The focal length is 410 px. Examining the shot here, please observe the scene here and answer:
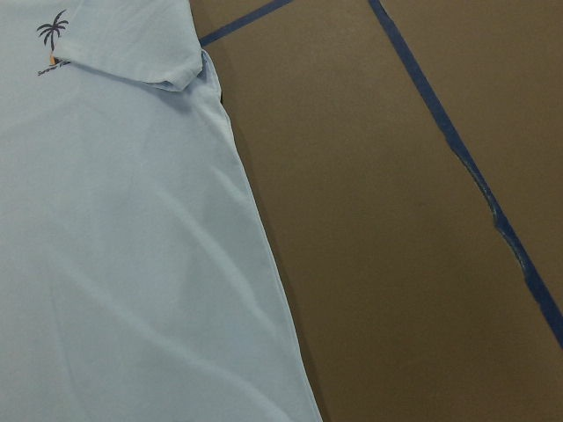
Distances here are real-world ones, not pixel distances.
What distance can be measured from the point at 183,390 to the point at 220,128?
21.1 cm

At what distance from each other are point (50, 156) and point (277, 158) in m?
0.222

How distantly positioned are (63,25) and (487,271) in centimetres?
46.4

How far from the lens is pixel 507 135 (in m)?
0.293

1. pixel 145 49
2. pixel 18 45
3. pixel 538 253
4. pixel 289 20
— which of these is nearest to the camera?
pixel 538 253

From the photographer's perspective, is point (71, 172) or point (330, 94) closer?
point (330, 94)

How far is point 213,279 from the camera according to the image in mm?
317

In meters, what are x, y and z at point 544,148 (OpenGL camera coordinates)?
(0.184, 0.043, -0.285)

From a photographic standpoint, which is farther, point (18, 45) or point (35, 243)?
point (18, 45)

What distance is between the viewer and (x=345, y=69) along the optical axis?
337 millimetres

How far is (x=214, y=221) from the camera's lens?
1.083ft

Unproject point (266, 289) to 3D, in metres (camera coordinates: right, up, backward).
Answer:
(-0.012, -0.060, -0.306)

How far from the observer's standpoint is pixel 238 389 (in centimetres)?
29.3

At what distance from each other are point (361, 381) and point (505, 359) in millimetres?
93

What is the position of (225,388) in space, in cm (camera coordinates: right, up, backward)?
(-4.1, -13.0, -29.5)

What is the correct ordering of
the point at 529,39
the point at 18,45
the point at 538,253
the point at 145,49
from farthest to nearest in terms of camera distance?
the point at 18,45 > the point at 145,49 > the point at 529,39 > the point at 538,253

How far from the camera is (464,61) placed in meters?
0.314

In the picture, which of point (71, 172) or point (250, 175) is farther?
point (71, 172)

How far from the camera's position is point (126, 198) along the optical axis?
35.4 centimetres

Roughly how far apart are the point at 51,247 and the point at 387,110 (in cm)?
31.0

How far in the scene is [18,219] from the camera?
0.375 metres

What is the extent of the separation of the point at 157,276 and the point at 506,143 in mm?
283

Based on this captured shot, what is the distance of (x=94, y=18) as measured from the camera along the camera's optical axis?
42.0 centimetres
